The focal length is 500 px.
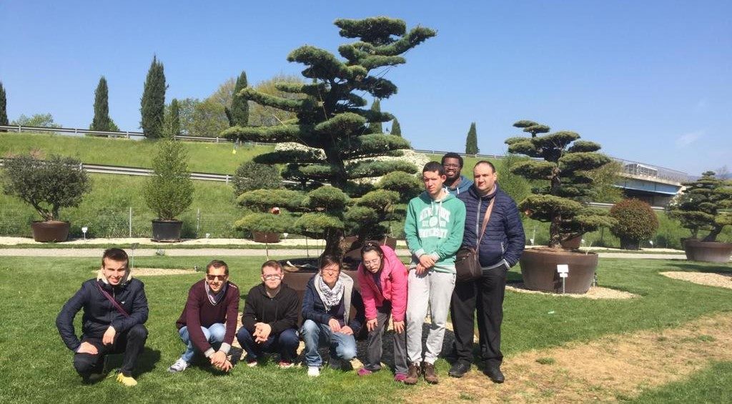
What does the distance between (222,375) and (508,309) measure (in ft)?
15.9

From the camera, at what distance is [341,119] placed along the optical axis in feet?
20.4

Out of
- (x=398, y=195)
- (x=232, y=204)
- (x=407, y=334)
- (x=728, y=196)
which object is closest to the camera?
(x=407, y=334)

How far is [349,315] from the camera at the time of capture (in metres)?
4.88

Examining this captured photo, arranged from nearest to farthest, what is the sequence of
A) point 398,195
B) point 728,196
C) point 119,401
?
point 119,401 → point 398,195 → point 728,196

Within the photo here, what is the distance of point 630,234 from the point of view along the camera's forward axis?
2622cm

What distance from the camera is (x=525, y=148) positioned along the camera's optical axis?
1112 cm

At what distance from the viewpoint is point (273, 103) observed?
6695 mm

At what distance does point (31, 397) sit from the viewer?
3709mm

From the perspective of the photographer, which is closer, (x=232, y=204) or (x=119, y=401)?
(x=119, y=401)

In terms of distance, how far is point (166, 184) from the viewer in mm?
19391

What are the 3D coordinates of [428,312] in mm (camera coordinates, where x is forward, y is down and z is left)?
(7180, 1586, -895)

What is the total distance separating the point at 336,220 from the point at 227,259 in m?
9.05

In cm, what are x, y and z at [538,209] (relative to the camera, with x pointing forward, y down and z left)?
(1055, 17, -363)

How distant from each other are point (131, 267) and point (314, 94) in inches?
284

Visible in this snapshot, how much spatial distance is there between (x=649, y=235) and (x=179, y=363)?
27.5m

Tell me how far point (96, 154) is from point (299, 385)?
111 feet

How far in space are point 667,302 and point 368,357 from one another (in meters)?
7.06

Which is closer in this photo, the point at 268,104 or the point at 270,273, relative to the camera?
the point at 270,273

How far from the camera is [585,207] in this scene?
34.5 ft

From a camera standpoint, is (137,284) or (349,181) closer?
(137,284)

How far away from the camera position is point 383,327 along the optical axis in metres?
4.64

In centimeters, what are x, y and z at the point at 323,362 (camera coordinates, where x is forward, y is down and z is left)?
(491, 157, 42)
